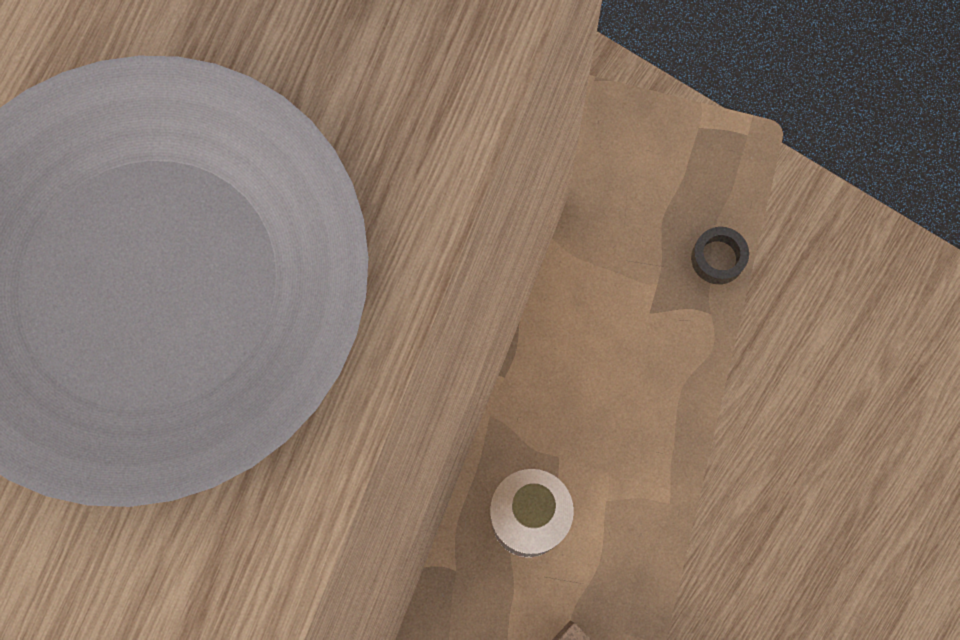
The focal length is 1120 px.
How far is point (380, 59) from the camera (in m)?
0.508
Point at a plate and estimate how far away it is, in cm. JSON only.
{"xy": [166, 278], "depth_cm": 48.1}
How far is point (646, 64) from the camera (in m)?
1.038
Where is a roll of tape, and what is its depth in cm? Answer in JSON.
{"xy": [729, 240], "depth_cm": 98.5}
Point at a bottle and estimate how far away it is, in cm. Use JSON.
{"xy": [531, 512], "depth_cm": 76.6}
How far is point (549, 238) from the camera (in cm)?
97.1
